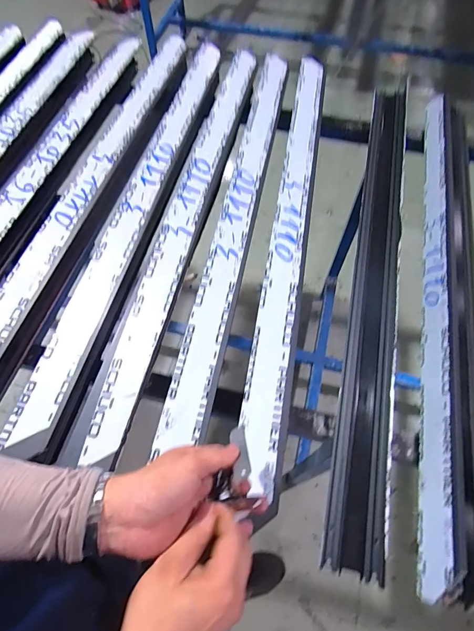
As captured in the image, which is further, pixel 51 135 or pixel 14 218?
pixel 51 135

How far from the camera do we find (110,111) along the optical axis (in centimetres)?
85.4

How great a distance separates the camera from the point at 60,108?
0.854 m

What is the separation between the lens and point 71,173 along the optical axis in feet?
2.411

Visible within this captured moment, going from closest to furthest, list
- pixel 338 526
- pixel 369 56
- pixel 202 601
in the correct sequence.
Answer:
pixel 202 601
pixel 338 526
pixel 369 56

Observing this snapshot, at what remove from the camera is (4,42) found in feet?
3.245

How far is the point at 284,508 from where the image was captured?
4.115 feet

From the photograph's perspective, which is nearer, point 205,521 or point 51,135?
point 205,521

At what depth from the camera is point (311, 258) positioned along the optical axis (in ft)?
6.280

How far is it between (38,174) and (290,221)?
1.711 ft

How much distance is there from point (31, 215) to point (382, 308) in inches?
26.15

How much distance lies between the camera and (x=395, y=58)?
2.157m

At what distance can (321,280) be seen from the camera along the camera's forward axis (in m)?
1.680

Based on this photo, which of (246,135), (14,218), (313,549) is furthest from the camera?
(313,549)

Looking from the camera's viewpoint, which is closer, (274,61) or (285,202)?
(285,202)

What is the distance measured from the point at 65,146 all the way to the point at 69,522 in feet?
2.525

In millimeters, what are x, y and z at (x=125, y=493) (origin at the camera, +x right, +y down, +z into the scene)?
(-95, 152, 312)

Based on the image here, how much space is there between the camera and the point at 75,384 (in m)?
0.529

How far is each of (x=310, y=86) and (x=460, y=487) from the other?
0.872 metres

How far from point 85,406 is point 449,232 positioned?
70.2 cm

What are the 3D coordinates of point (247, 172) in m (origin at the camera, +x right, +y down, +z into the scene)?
(0.021, -0.288, 0.739)

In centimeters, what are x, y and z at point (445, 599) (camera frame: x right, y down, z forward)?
(25.4, 34.6, 44.5)

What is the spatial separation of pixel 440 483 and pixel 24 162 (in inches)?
37.01
